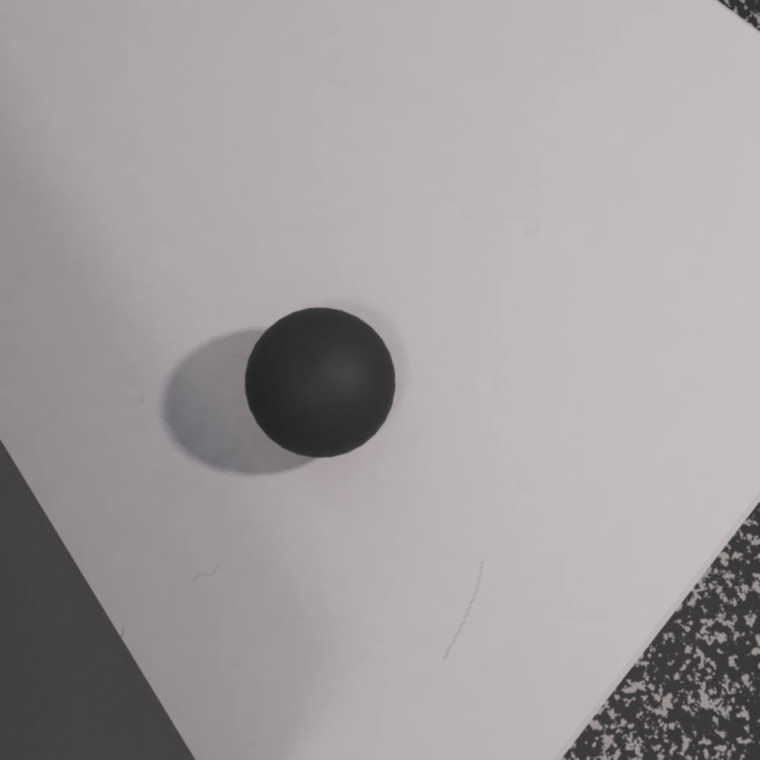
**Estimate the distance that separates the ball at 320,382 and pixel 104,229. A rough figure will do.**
9 cm.

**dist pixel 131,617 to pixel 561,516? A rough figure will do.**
12 cm.

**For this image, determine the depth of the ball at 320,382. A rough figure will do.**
31 cm.

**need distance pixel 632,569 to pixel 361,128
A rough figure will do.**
15 cm.

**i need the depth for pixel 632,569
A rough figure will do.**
34 cm.

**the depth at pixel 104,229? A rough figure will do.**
36 cm.

